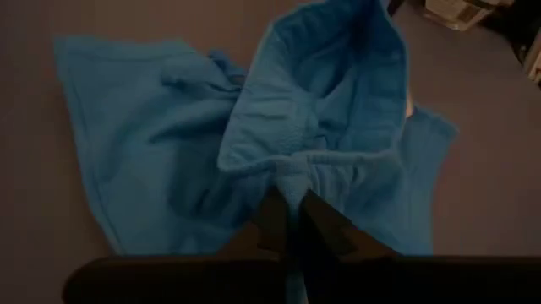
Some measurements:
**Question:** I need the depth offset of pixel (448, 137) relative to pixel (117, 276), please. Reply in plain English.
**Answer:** Just about 23.5 cm.

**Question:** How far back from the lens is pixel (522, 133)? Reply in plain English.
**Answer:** About 32.2 cm from the camera.

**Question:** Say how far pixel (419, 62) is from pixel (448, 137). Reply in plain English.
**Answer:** Roughly 11.7 cm in a straight line.

